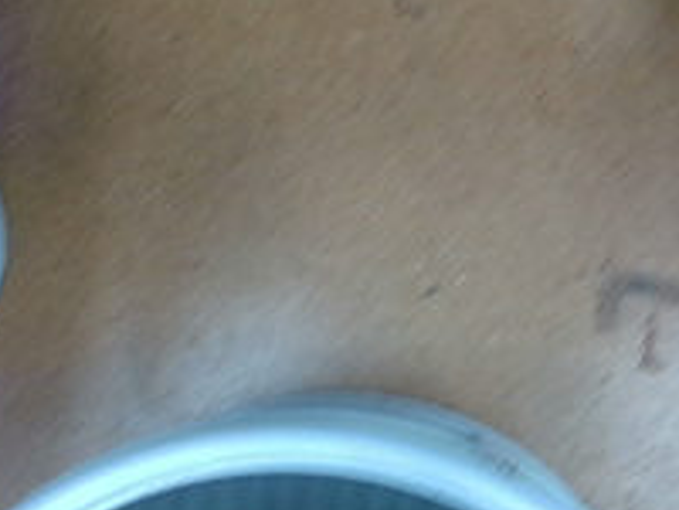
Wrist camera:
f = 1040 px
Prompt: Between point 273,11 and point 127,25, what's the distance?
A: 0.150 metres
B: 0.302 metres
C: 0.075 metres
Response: C

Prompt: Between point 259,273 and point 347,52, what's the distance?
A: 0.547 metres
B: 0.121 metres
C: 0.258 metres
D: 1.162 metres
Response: B

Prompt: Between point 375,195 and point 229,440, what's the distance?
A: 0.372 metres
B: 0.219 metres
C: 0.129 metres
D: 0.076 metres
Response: B

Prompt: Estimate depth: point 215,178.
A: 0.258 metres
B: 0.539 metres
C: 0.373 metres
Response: B

